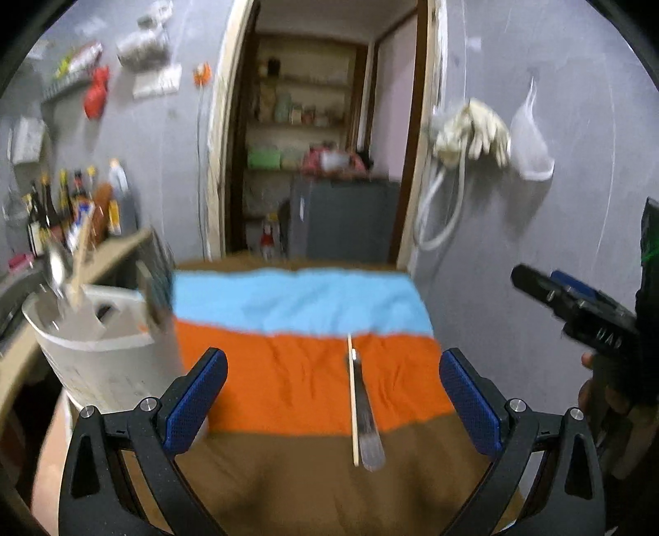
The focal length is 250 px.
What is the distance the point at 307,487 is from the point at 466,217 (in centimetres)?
88.8

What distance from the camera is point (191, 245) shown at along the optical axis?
743mm

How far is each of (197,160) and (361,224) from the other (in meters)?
0.839

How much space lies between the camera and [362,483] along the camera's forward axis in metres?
0.160

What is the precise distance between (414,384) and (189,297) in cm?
34.4

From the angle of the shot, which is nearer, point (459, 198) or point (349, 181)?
point (459, 198)

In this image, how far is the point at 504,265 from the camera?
621mm

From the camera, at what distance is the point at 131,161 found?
55.7 cm

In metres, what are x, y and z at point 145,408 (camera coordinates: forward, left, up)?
(0.058, 0.061, -0.043)

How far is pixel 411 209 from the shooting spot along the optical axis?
0.900 m

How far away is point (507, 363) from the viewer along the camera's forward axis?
58.8 centimetres

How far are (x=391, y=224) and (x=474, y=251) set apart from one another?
0.612 m

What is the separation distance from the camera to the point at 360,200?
3.930 ft

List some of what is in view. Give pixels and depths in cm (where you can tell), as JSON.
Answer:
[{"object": "thin pale wooden chopstick", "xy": [352, 396], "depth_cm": 25.1}, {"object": "flat metal utensil", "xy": [366, 429], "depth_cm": 21.1}, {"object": "metal spoon", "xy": [56, 268]}, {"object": "white plastic holder cup", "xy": [103, 354]}]

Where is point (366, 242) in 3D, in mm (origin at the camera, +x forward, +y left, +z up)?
(1312, -185, 187)

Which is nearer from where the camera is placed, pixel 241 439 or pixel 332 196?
pixel 241 439

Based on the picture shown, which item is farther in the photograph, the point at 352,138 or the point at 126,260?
the point at 352,138

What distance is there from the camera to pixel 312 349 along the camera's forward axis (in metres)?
0.314
